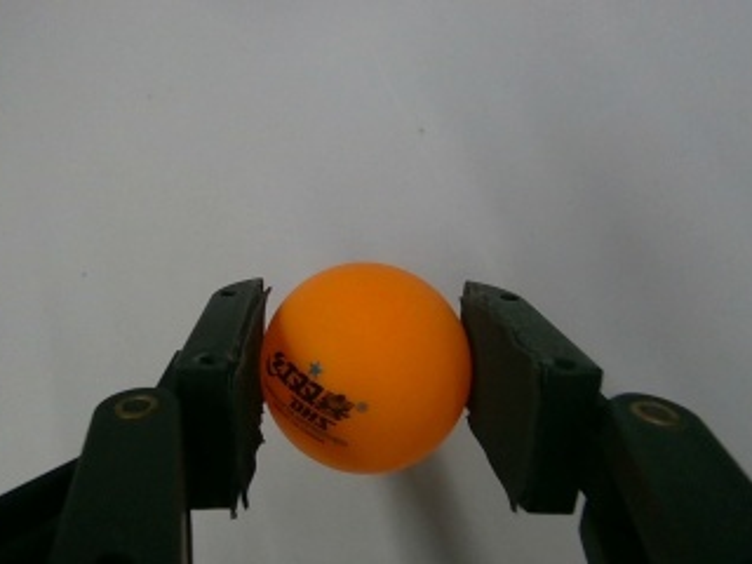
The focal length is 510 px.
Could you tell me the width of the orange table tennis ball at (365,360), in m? Best guess: 0.033 metres.
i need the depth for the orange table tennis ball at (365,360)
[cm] That's 7.2 centimetres.
